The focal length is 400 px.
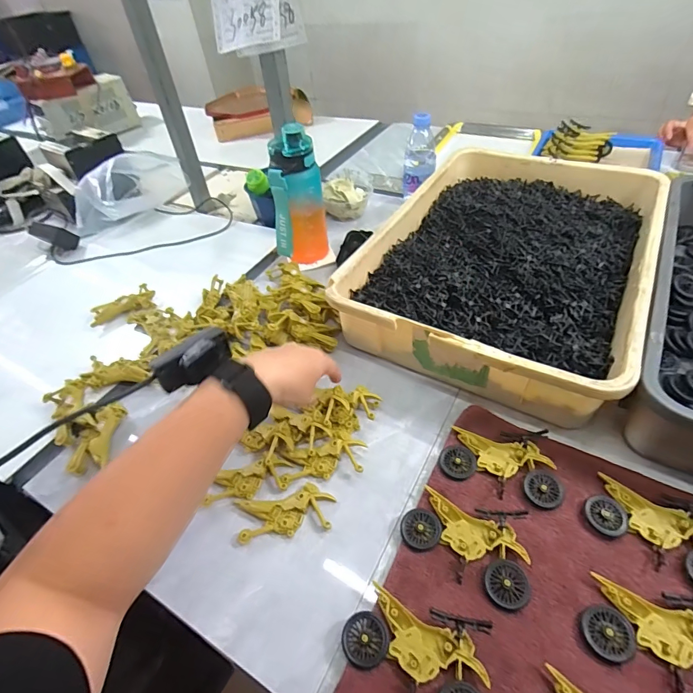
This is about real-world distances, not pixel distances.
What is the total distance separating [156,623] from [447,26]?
2.844 m

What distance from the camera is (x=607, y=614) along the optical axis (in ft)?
1.095

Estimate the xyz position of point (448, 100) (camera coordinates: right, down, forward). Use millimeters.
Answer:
(615, -1482, 2437)

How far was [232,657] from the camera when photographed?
346mm

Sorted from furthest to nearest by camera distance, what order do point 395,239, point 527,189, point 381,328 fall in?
point 527,189
point 395,239
point 381,328

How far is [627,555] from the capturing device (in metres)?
0.367

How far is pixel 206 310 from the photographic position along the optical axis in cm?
61.0

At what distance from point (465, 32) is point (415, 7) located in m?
0.335

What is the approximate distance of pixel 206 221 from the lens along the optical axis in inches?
34.51

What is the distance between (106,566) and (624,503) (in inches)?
17.66

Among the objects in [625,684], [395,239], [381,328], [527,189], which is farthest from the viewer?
[527,189]

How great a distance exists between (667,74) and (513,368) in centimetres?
226.9

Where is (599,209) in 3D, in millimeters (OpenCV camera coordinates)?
(434, -236, 694)

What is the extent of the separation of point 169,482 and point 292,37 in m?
0.615

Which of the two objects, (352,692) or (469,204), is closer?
(352,692)

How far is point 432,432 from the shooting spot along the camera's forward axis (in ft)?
1.561

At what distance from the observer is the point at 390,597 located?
35.1 centimetres

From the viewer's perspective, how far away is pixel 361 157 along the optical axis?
3.389 feet

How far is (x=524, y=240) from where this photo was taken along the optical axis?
0.606 m

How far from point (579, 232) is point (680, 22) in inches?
76.68

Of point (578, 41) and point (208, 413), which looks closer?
point (208, 413)

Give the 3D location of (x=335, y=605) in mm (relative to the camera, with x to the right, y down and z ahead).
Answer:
(-10, 232, 363)

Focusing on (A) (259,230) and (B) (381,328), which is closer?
(B) (381,328)
